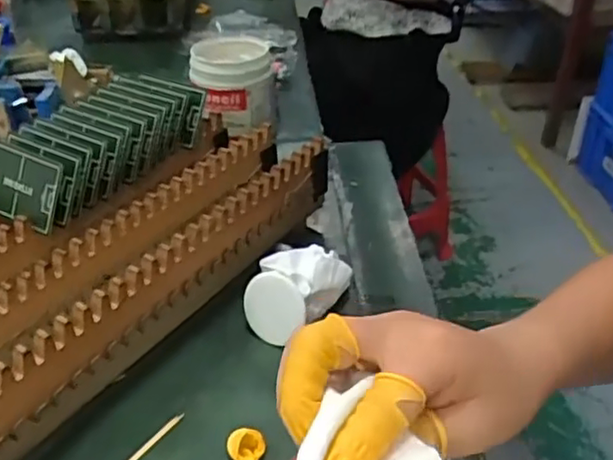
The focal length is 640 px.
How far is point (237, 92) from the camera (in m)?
0.702
